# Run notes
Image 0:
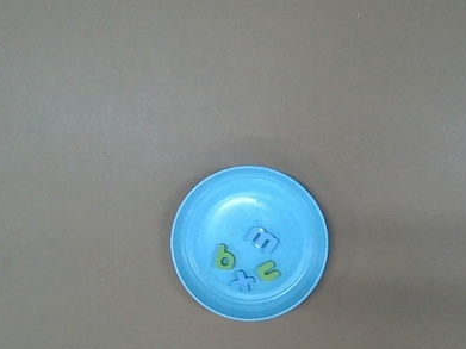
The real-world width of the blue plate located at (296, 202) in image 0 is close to 20.1 cm.
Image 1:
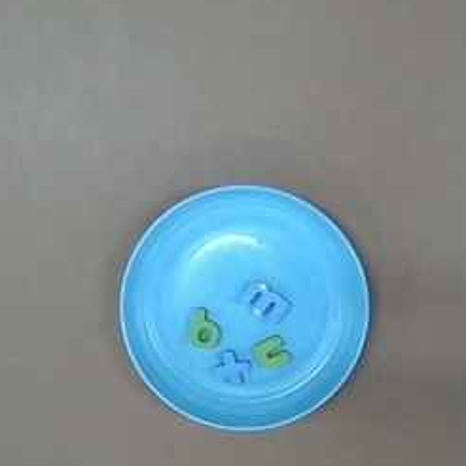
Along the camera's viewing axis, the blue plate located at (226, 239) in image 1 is 60.4 cm out.
